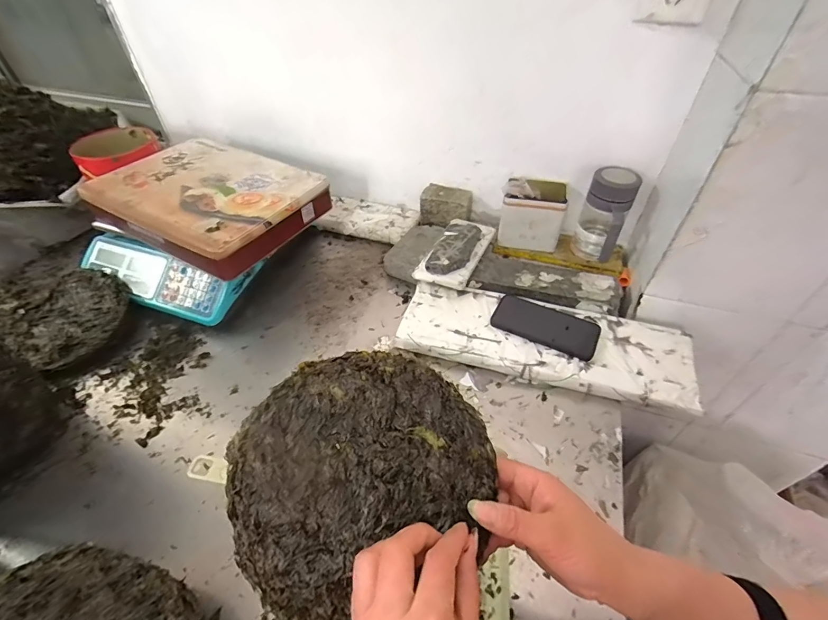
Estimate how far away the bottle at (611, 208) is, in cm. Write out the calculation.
Edge pixels: (622, 166), (584, 259)
Real size parallel to the image plane ≈ 18.4 cm
Size in the image = √((622 − 584)² + (259 − 166)²) = 100 px
Focal length ≈ 390 px
Depth = focal length × real size / size in the image = 390 × 18.4 / 100 = 71.8 cm
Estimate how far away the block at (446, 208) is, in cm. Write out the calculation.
Edge pixels: (419, 204), (472, 204)
Real size parallel to the image plane ≈ 11.5 cm
Size in the image = 472 − 419 = 53 px
Depth = focal length × real size / size in the image = 390 × 11.5 / 53 = 84.6 cm
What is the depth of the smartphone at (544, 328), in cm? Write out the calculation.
Edge pixels: (495, 308), (597, 345)
Real size parallel to the image plane ≈ 17.7 cm
Size in the image = √((597 − 495)² + (345 − 308)²) = 109 px
Depth = focal length × real size / size in the image = 390 × 17.7 / 109 = 63.3 cm
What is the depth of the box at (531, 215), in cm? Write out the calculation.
Edge pixels: (538, 179), (528, 250)
Real size parallel to the image plane ≈ 14.1 cm
Size in the image = √((538 − 528)² + (250 − 179)²) = 72 px
Depth = focal length × real size / size in the image = 390 × 14.1 / 72 = 76.4 cm
